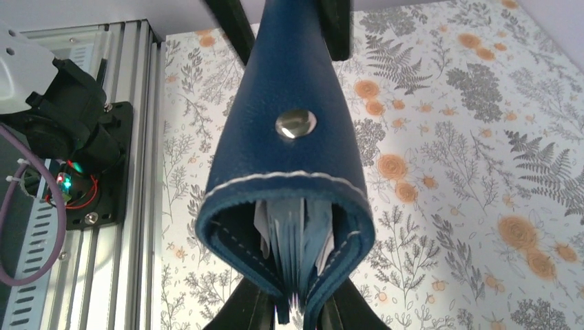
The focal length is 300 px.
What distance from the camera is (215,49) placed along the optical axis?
0.530m

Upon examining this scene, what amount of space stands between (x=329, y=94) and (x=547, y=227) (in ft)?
1.470

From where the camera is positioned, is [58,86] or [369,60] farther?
[369,60]

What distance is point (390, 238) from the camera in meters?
0.366

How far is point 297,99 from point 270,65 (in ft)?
0.051

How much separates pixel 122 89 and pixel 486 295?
0.589 meters

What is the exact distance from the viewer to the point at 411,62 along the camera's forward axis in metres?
0.513

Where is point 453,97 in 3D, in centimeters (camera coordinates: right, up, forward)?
(25.9, 11.3, 47.5)

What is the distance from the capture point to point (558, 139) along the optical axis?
0.437 metres

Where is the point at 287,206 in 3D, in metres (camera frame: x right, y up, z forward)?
(-0.001, -0.009, 0.071)

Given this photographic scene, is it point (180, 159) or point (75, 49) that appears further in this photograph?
point (75, 49)

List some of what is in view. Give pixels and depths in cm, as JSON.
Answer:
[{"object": "metal stud", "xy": [296, 124], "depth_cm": 5.7}, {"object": "credit cards", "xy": [295, 229], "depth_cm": 7.2}]

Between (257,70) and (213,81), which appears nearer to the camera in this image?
(257,70)

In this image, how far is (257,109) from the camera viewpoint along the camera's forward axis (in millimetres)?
62

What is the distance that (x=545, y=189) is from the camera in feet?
1.305

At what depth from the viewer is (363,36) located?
0.546 meters

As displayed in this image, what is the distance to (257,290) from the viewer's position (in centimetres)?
7.5

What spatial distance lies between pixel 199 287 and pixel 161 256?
0.205 ft
